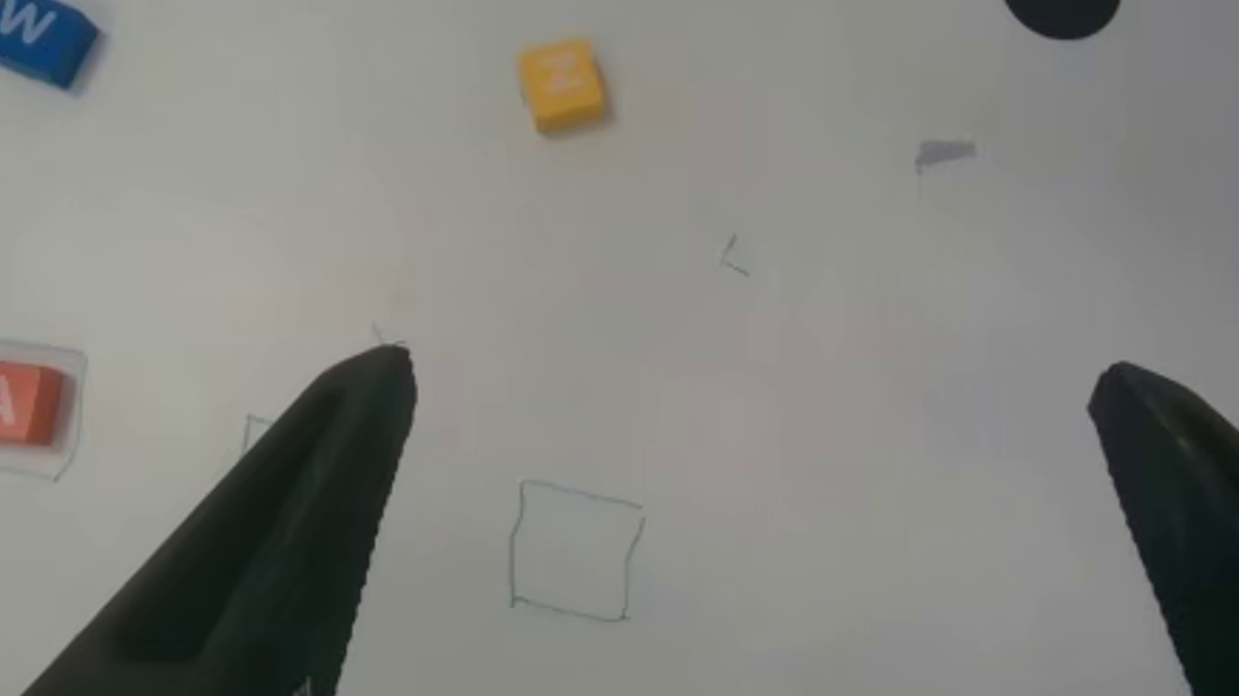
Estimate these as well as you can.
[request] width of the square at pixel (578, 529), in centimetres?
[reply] I'd put it at 4.6 centimetres.
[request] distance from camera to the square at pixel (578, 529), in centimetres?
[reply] Estimated at 37.0 centimetres.
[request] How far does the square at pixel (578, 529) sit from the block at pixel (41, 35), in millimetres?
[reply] About 285 millimetres apart.
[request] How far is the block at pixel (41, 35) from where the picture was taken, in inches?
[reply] The block at pixel (41, 35) sits about 14.0 inches away.
